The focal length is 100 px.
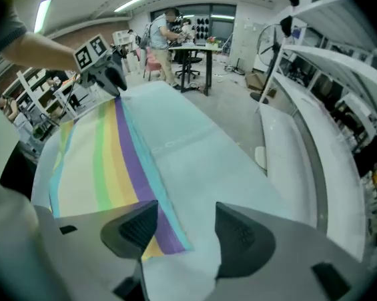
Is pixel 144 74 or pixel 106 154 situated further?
pixel 144 74

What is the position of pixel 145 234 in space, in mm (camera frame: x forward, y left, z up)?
(65, 37, -71)

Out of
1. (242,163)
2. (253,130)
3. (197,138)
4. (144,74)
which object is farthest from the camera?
(144,74)

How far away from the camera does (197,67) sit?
107.07 inches

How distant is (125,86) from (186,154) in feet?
1.104

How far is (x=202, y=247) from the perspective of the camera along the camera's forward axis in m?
0.095

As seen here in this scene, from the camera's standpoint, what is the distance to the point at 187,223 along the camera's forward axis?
0.373 feet

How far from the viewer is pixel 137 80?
7.465ft

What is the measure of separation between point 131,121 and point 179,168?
18.2 centimetres

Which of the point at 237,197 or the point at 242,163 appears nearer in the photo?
the point at 237,197

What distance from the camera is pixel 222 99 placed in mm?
1555

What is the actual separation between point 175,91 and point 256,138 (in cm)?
113.8

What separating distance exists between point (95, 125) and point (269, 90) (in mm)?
2858

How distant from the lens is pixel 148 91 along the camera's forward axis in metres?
0.330

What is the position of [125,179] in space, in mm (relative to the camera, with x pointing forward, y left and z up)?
(144, 102, -46)

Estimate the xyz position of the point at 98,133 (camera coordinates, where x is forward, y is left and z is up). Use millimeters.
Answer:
(200, 224, 45)

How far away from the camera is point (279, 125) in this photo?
3.138 ft

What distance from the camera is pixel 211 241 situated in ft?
0.323

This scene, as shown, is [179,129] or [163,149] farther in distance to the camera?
[179,129]

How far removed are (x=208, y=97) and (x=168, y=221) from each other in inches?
71.06

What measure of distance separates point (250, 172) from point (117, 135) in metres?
0.277

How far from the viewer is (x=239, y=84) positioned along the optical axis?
204.2 centimetres

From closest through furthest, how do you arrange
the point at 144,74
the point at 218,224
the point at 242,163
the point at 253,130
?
the point at 218,224 < the point at 242,163 < the point at 253,130 < the point at 144,74
